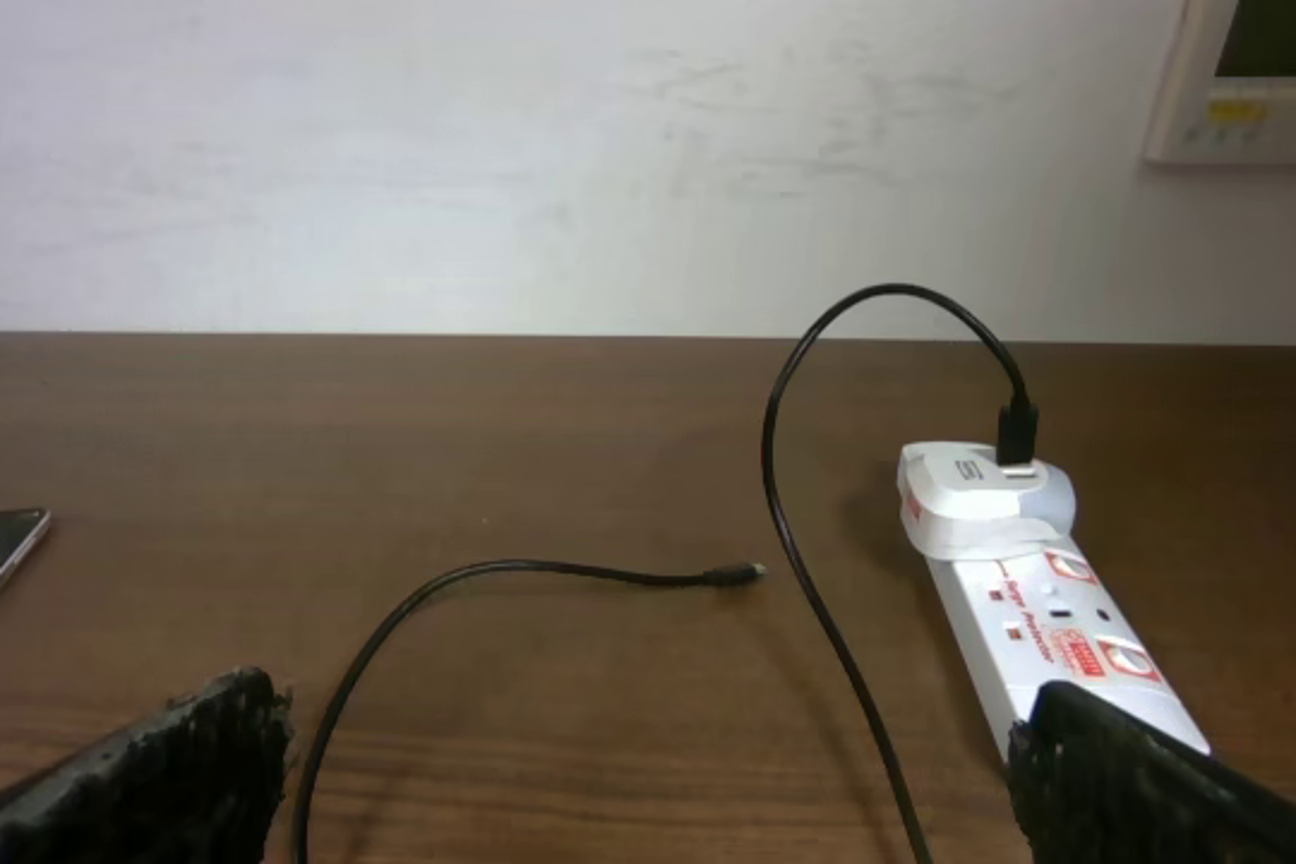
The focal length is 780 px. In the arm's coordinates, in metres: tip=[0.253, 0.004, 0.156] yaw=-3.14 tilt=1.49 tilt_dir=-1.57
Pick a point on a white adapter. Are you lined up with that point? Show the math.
White adapter: pixel (987, 514)
Spot straight below the gripper: below the image
Offset right in the image: about 0.138 m
Offset up in the image: about 0.208 m
Image right, in the arm's axes = (cos(yaw), sin(yaw)) = (cos(-3.14), sin(-3.14)) = (-1.000, -0.002)
Image up, in the arm's axes = (-sin(yaw), cos(yaw)) = (0.002, -1.000)
Move = offset right * image right + offset up * image up = 0.138 * (-1.000, -0.002) + 0.208 * (0.002, -1.000) = (-0.138, -0.208) m
Target = tip + move = (0.253, 0.004) + (-0.138, -0.208) = (0.115, -0.204) m
Distance to move = sqrt((-0.138)^2 + (-0.208)^2) = 0.250 m
Lined up (within 0.02 m)? 0.250 >= 0.02, so no
